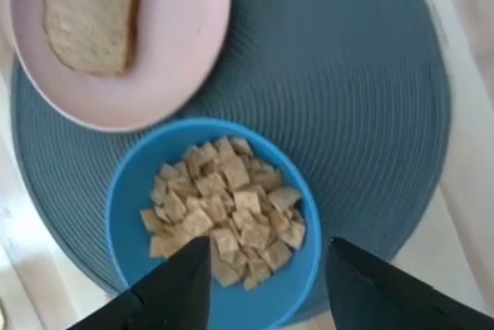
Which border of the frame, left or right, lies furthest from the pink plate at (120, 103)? Right.
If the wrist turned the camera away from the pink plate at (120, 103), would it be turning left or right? Right.
